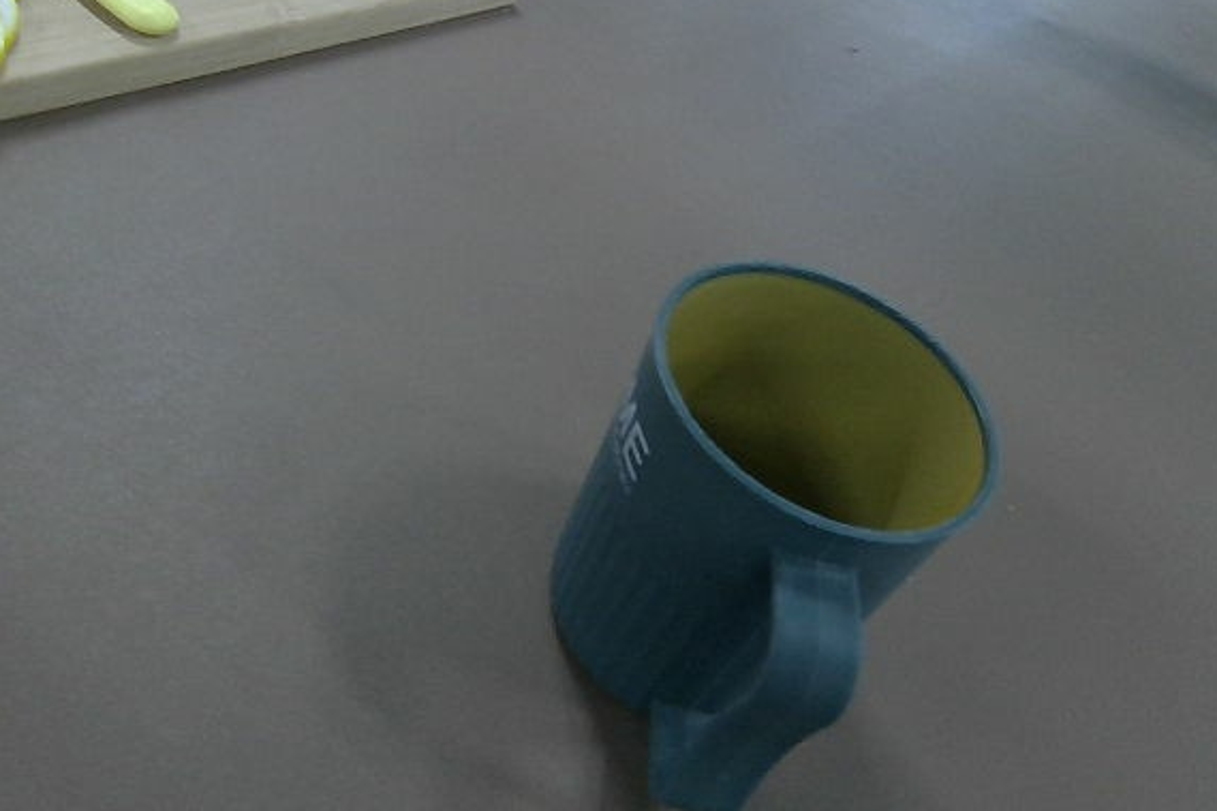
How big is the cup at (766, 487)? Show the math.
Real size ≈ 12.0 cm
Opposite edges: (620, 701), (891, 306)
Apparent size = √((891 - 620)² + (701 - 306)²) = 479 px
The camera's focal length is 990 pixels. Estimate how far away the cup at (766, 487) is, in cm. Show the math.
Distance = focal length · real size / apparent size = 990 · 12.0 / 479 = 24.8 cm
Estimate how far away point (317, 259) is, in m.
0.349
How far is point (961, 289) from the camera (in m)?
0.448
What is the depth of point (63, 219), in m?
0.330
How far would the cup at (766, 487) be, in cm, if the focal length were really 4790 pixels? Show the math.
Distance = focal length · real size / apparent size = 4790 · 12.0 / 479 = 120.0 cm
